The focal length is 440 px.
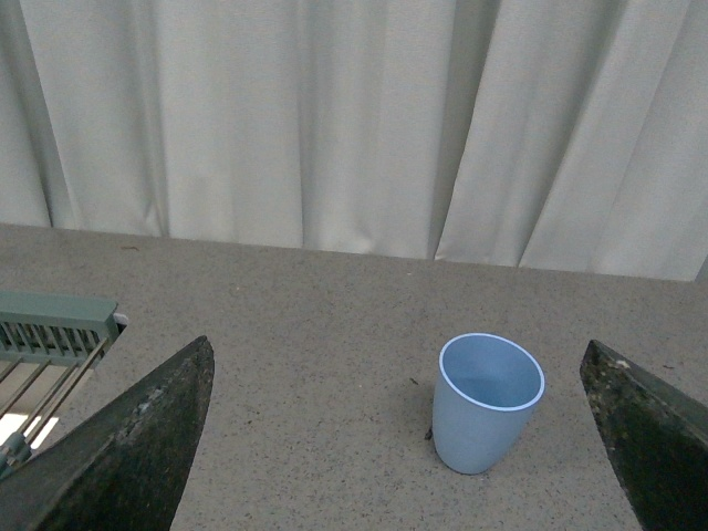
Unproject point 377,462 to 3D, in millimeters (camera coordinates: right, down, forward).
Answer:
(21, 164, 377)

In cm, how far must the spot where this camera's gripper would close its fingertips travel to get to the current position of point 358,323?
42.6

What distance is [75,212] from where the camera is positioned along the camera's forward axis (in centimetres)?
65.2

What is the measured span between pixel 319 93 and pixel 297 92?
28 millimetres

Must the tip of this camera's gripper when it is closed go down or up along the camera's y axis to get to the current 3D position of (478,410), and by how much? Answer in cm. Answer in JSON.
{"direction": "down", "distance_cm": 7.6}

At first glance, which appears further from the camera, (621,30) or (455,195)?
(455,195)

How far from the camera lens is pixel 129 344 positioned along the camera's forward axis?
0.479 meters

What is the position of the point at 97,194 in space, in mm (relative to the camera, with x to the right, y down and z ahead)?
(-373, -113, 639)

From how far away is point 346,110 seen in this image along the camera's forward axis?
0.563 meters

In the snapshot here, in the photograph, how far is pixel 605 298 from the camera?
0.604 m

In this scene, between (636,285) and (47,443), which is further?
(636,285)

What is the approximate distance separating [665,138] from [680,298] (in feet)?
0.742

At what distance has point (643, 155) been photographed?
1.854 ft

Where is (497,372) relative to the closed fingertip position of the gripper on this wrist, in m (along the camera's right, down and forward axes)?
(0.115, 0.065, 0.278)

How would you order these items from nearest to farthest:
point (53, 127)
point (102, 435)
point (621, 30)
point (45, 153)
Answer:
1. point (102, 435)
2. point (621, 30)
3. point (53, 127)
4. point (45, 153)

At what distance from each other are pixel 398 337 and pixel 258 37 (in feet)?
1.270

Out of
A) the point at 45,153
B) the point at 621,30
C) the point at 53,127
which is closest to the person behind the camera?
the point at 621,30

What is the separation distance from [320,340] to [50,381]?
11.61 inches

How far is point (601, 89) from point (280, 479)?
53.5cm

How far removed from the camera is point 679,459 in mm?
73

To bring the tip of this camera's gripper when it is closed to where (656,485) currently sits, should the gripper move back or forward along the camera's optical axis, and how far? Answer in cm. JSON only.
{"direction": "back", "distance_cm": 2.4}

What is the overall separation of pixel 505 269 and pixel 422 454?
1.130 ft

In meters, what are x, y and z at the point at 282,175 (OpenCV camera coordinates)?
(-0.097, -0.133, 0.608)

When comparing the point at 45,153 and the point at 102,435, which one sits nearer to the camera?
the point at 102,435

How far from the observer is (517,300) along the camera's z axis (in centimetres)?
58.5

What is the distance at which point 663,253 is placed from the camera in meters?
0.631

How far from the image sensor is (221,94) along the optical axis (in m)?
0.554
